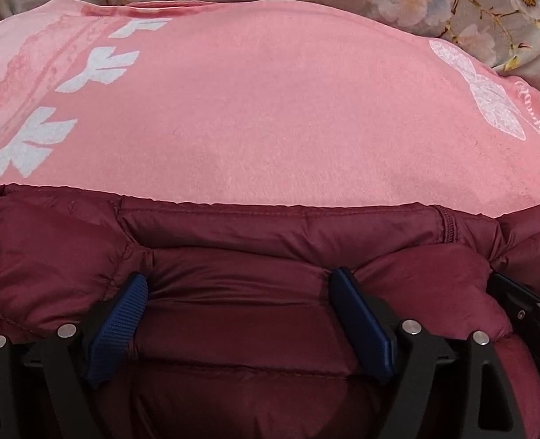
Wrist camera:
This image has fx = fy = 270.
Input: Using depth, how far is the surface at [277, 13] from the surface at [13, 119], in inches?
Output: 15.4 inches
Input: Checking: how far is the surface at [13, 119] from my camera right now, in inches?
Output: 7.7 inches
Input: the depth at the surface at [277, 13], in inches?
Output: 12.7 inches
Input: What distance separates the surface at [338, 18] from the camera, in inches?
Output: 13.2 inches
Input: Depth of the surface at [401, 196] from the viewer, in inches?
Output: 6.9 inches
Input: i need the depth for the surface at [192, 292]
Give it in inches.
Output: 4.2 inches
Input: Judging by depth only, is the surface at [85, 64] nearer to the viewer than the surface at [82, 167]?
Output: no
